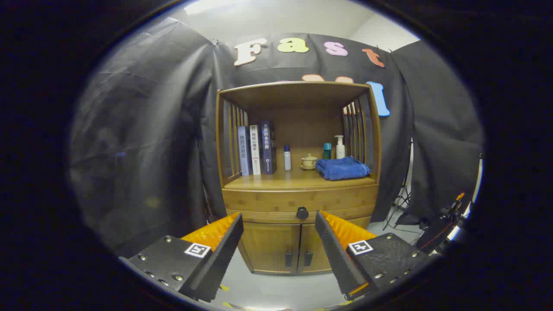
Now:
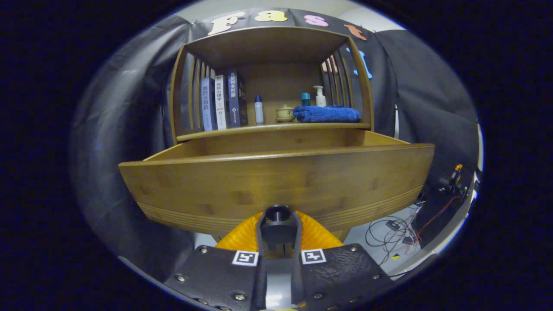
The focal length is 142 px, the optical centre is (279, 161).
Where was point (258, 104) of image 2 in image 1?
[287, 154]
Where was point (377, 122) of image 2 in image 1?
[390, 162]
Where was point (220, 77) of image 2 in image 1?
[254, 128]
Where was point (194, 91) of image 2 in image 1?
[233, 139]
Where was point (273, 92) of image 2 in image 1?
[299, 138]
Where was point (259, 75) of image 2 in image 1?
[288, 122]
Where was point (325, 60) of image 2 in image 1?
[346, 106]
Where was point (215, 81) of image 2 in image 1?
[250, 131]
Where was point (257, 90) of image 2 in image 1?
[285, 135]
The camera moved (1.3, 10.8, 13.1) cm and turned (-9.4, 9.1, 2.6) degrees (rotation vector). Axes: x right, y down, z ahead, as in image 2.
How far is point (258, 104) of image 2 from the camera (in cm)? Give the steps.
Match in image 1: (287, 154)
Lens distortion: too large to triangulate
Estimated depth ≈ 51.6 cm
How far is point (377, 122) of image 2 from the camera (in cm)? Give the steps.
Match in image 1: (390, 162)
Lens distortion: too large to triangulate
Estimated depth ≈ 73.6 cm
